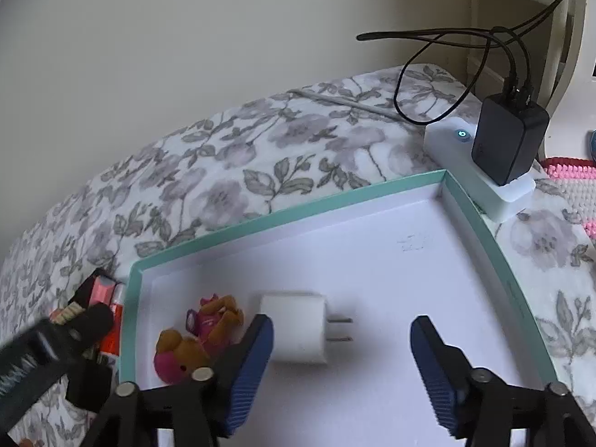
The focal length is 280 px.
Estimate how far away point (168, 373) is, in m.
0.147
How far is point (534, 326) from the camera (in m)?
0.138
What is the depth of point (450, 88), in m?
0.337
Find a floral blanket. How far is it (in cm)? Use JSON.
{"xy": [284, 150], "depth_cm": 30.0}
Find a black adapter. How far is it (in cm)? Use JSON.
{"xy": [510, 133], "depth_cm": 15.8}
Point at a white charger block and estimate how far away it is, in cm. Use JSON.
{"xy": [297, 316], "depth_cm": 16.6}
